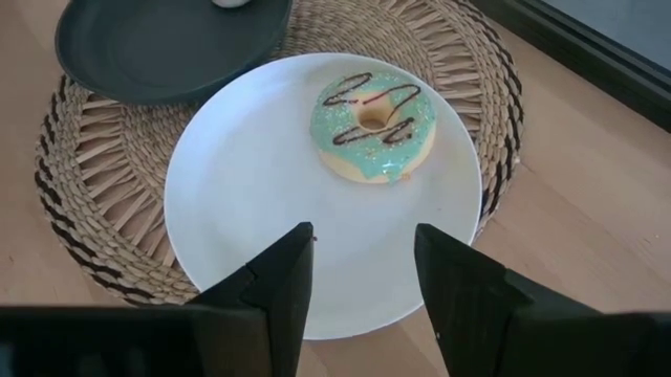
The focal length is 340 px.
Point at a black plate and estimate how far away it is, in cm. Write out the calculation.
Location: (157, 47)
Opposite edges: (57, 52), (272, 52)
Size in pixels = 272 - 57 = 215 px
Real size ≈ 16.8 cm
Distance = focal length × real size / size in pixels = 340 × 16.8 / 215 = 26.6 cm
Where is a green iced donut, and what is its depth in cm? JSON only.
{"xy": [373, 124], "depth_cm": 22.3}
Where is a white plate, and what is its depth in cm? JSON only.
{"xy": [241, 189], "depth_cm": 23.0}
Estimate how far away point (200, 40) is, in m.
0.294
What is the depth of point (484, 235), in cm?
21.8
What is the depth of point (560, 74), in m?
0.272
